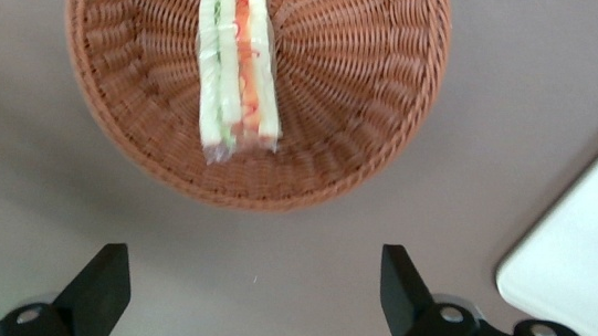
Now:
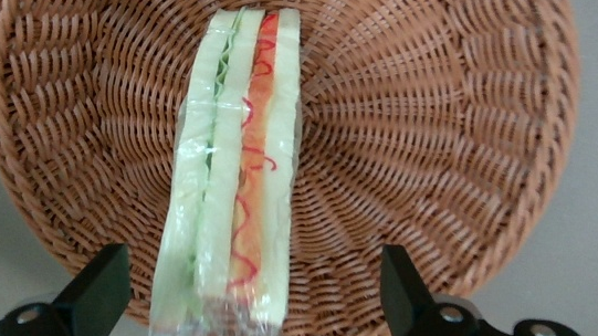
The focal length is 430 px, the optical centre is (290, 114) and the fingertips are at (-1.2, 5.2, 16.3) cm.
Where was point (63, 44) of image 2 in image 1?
[115, 23]
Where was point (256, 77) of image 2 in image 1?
[239, 8]
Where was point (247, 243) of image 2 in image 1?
[248, 95]
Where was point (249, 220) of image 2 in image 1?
[248, 84]
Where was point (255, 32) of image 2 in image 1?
out of view
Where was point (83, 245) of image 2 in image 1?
[153, 155]
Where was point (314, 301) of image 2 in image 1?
[318, 167]
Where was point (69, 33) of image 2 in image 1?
[117, 15]
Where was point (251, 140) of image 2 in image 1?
[242, 43]
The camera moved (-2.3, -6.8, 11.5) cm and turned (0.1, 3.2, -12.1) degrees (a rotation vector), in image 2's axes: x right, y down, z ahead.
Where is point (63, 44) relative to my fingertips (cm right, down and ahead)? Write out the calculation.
In image 1: (115, 23)
Lens distortion: small
With the camera's turn undone = (115, 23) rotated by (-0.1, -3.2, 12.1) degrees = (110, -16)
Disparity in y = -16 - 44 = -60 px
Pixels from centre = -16 - 114 = -130 px
Depth = (focal length · move down - pixels from centre · move ahead) / disparity = (430 · (-6.8) - (-130) · 11.5) / (-60) = (-2924 - (-1495)) / (-60) = -1429 / (-60) = 23.8 cm
Right of the camera = (x - centre x) · depth / focal length = (63 - 290) · 23.8 / 430 = -12.6 cm
Down from the camera = (y - centre y) · depth / focal length = (44 - 114) · 23.8 / 430 = -3.9 cm
From the fingertips = (right, down, depth) - fingertips = (-12.6, -3.9, 23.8) - (-1.2, 5.2, 16.3) = (-11.4, -9.1, 7.5) cm
Is that point where the fingertips would close? no
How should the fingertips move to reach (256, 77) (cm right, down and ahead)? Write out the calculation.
In image 1: (239, 8)
Lens distortion: small
With the camera's turn undone = (239, 8) rotated by (-0.1, -3.2, 12.1) degrees = (238, -3)
Disparity in y = -3 - 77 = -80 px
Pixels from centre = -3 - 114 = -117 px
Depth = (focal length · move down - pixels from centre · move ahead) / disparity = (430 · (-6.8) - (-117) · 11.5) / (-80) = (-2924 - (-1345.5)) / (-80) = -1578.5 / (-80) = 19.7 cm
Right of the camera = (x - centre x) · depth / focal length = (256 - 290) · 19.7 / 430 = -1.6 cm
Down from the camera = (y - centre y) · depth / focal length = (77 - 114) · 19.7 / 430 = -1.7 cm
From the fingertips = (right, down, depth) - fingertips = (-1.6, -1.7, 19.7) - (-1.2, 5.2, 16.3) = (-0.4, -6.9, 3.4) cm
Is that point where the fingertips would close? no
